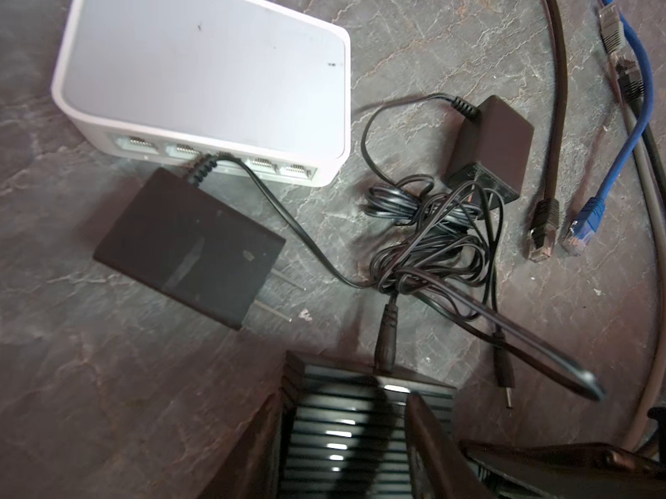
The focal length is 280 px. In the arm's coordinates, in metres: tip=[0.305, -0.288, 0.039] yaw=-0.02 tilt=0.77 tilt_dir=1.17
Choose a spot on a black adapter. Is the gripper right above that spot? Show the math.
Black adapter: at (190, 247)
Spot straight below the gripper: (342, 411)
Offset right in the picture ≈ -0.051 m
Offset up in the picture ≈ 0.050 m
Picture right, in the arm's axes = (cos(yaw), sin(yaw)) = (cos(-0.02), sin(-0.02)) = (1.000, -0.020)
Picture up, in the arm's axes = (-sin(yaw), cos(yaw)) = (0.020, 1.000)
Move = offset right × picture right + offset up × picture up = -0.051 × (1.000, -0.020) + 0.050 × (0.020, 1.000) = (-0.050, 0.051) m
Target = tip + move = (0.305, -0.288) + (-0.050, 0.051) = (0.255, -0.237) m
Distance to move = √((-0.050)² + 0.051²) = 0.071 m
Lined up (within 0.02 m)? 0.071 ≥ 0.02, so no
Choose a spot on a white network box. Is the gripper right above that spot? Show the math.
White network box: at (207, 78)
Spot straight below the gripper: (342, 411)
Offset right in the picture ≈ -0.052 m
Offset up in the picture ≈ 0.114 m
Picture right, in the arm's axes = (cos(yaw), sin(yaw)) = (cos(-0.02), sin(-0.02)) = (1.000, -0.020)
Picture up, in the arm's axes = (-sin(yaw), cos(yaw)) = (0.020, 1.000)
Move = offset right × picture right + offset up × picture up = -0.052 × (1.000, -0.020) + 0.114 × (0.020, 1.000) = (-0.050, 0.115) m
Target = tip + move = (0.305, -0.288) + (-0.050, 0.115) = (0.255, -0.173) m
Distance to move = √((-0.050)² + 0.115²) = 0.125 m
Lined up (within 0.02 m)? 0.125 ≥ 0.02, so no
